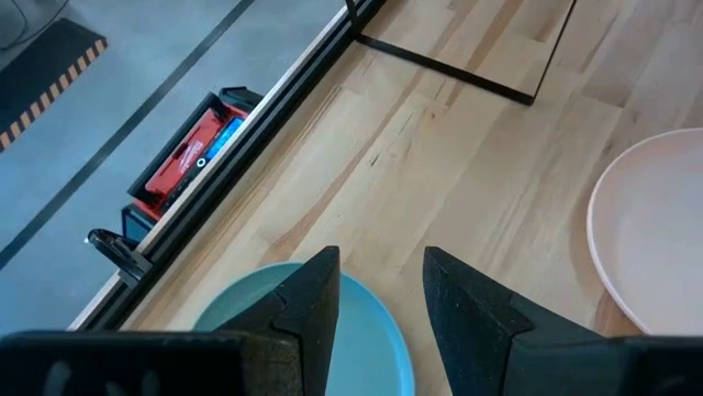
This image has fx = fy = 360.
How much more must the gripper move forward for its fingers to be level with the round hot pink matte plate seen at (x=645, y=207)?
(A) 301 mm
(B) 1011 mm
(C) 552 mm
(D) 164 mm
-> D
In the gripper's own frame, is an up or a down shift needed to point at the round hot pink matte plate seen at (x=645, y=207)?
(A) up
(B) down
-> B
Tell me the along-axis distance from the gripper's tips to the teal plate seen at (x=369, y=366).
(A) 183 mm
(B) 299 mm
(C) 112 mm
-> C
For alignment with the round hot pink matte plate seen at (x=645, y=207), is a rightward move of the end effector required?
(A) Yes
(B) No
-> A
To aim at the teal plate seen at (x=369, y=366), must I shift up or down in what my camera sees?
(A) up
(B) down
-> B
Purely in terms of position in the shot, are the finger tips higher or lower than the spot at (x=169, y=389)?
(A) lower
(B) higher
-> B
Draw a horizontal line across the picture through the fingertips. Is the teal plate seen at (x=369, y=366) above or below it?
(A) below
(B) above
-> A
